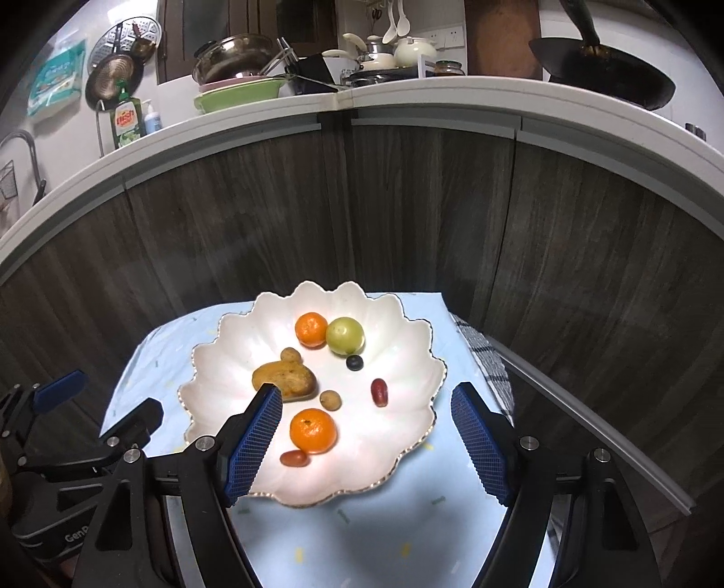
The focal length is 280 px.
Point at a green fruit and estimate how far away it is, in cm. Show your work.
Location: (345, 335)
Edge pixels: (326, 336), (364, 336)
Span in pixels = 364 - 326 = 38 px
Actual span ~ 4.7 cm
Depth = focal length * actual span / span in pixels = 280 * 4.7 / 38 = 34.6 cm
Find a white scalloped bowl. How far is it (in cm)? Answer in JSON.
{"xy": [373, 438], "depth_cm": 26.8}
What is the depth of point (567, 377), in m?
0.325
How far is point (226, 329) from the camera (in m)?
0.334
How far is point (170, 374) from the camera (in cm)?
34.3
